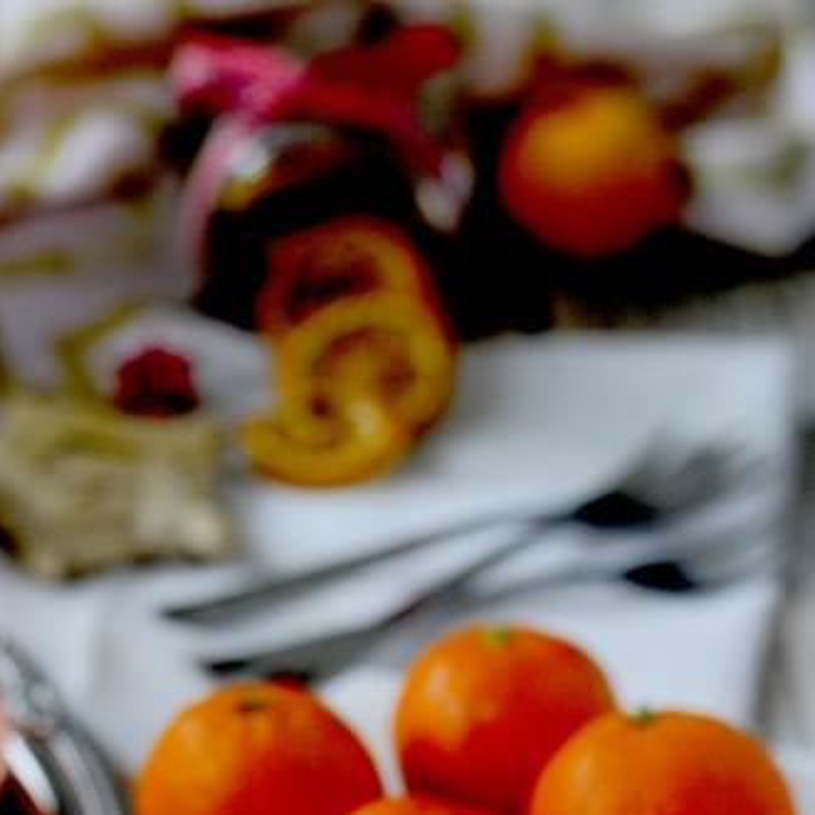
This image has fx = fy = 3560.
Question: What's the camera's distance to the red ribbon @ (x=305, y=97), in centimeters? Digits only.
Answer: 94.4

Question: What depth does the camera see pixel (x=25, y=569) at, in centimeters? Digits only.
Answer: 88.6

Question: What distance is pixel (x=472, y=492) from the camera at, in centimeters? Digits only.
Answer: 92.2

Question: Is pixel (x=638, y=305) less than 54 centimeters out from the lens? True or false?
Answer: False

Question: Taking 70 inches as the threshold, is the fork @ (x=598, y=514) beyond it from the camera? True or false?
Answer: False

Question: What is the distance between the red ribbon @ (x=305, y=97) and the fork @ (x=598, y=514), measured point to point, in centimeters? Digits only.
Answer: 14.2

